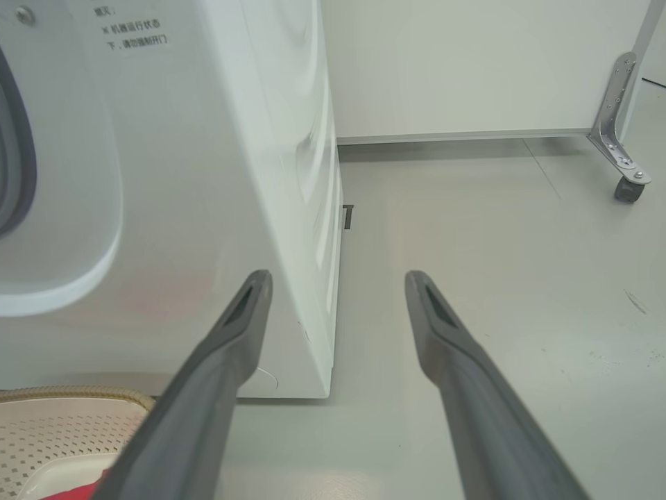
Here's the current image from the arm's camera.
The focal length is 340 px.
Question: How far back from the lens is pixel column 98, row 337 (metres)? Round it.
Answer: ~0.32 metres

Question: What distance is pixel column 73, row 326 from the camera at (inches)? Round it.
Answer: ~12 inches

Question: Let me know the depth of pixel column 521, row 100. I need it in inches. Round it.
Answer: ~27 inches

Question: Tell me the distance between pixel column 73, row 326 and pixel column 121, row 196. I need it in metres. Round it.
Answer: ~0.19 metres

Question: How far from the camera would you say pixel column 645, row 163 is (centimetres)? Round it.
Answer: ~75 centimetres

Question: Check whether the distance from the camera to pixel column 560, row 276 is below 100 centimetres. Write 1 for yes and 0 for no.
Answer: 1

